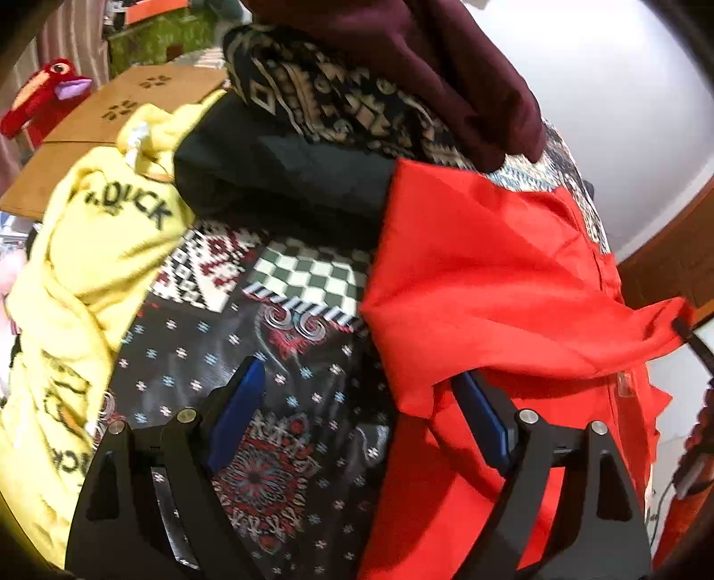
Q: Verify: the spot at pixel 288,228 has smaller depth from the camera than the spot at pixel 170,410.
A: nope
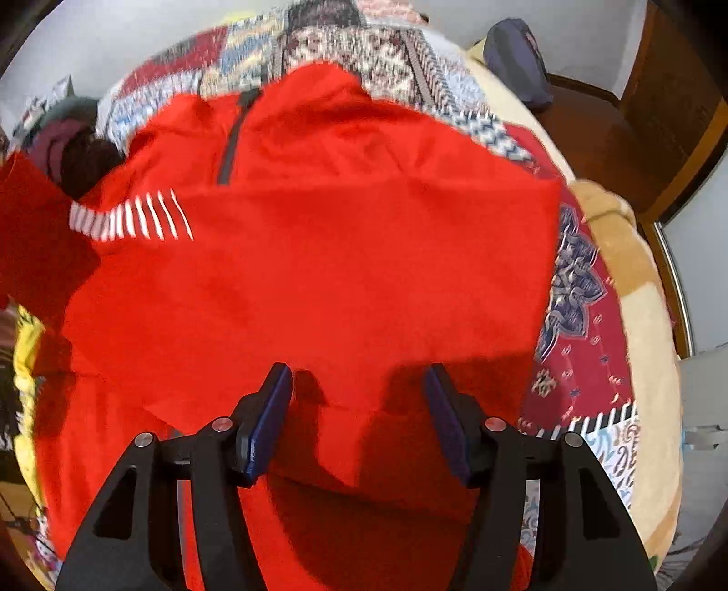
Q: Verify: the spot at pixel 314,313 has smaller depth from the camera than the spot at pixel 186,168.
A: yep
